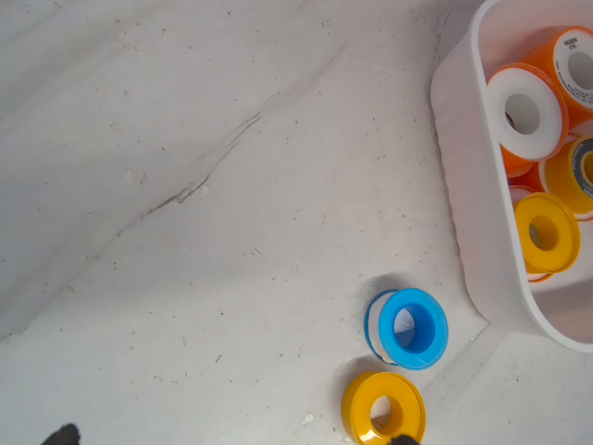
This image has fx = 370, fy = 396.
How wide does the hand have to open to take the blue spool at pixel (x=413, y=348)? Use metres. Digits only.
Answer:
0.058
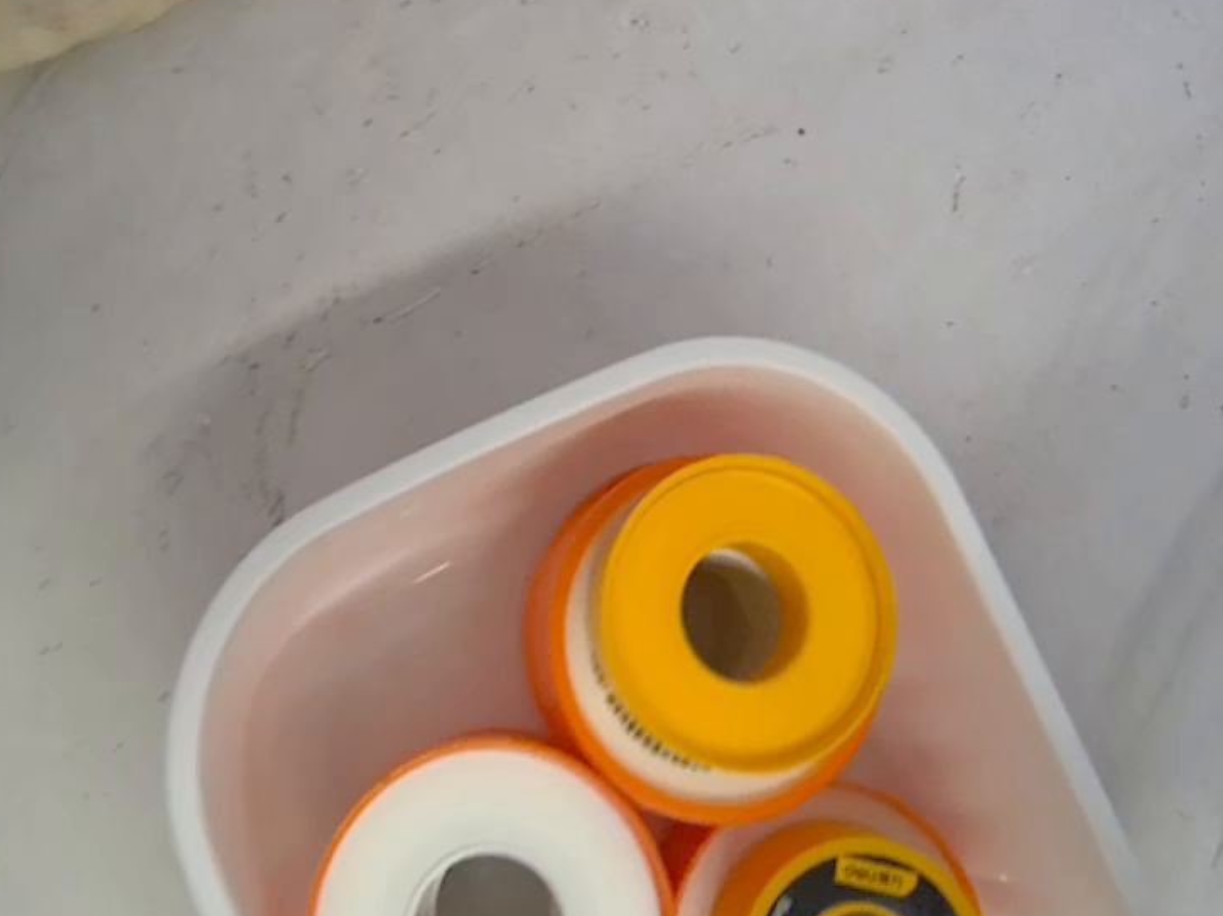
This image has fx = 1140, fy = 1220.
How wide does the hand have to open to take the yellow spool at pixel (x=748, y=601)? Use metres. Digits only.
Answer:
0.059
